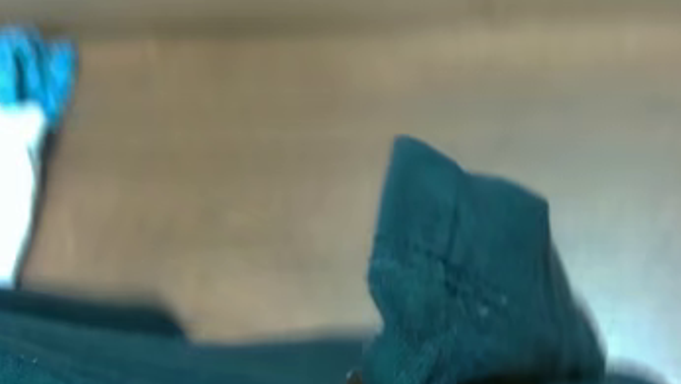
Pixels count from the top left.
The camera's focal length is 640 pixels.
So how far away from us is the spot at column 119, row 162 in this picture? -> 80.9 cm
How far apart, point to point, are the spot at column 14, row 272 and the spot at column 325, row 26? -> 45.2 cm
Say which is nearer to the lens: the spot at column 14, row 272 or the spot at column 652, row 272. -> The spot at column 652, row 272
